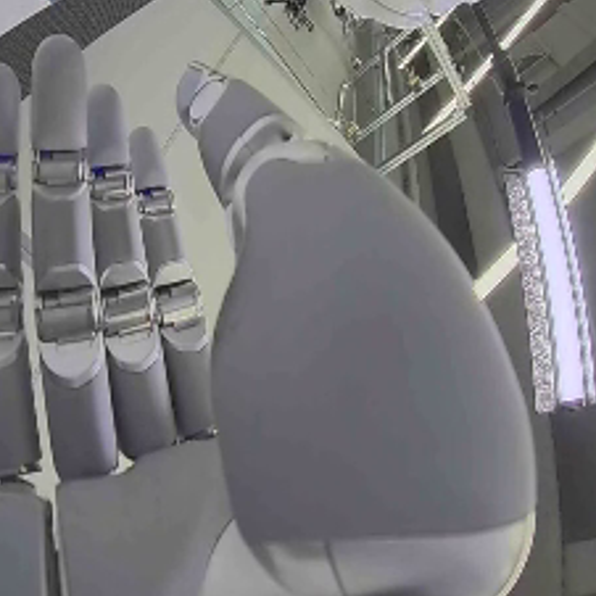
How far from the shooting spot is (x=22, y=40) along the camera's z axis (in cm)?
22.7

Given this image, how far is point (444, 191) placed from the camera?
2.96 metres

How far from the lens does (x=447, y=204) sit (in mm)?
2899

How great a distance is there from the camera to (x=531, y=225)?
0.64 metres

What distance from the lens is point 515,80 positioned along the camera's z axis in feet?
2.11

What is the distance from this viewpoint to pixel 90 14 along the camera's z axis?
1.101ft

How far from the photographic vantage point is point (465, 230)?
2.80 m

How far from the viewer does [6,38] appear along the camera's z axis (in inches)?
7.85
